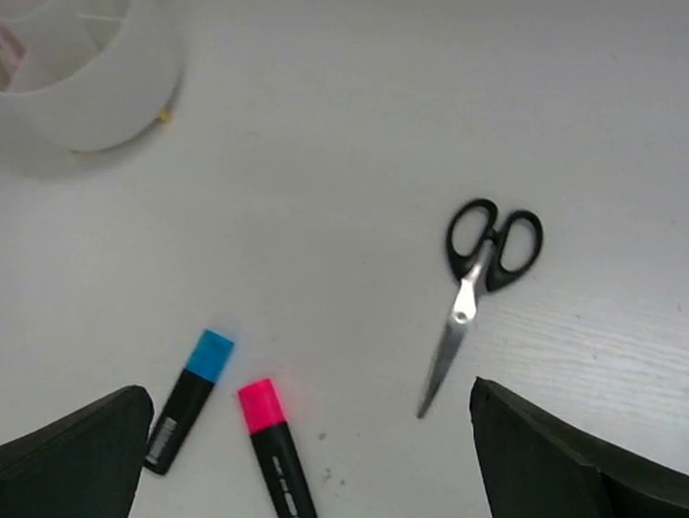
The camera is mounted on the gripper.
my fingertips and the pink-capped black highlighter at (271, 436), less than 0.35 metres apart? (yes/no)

Yes.

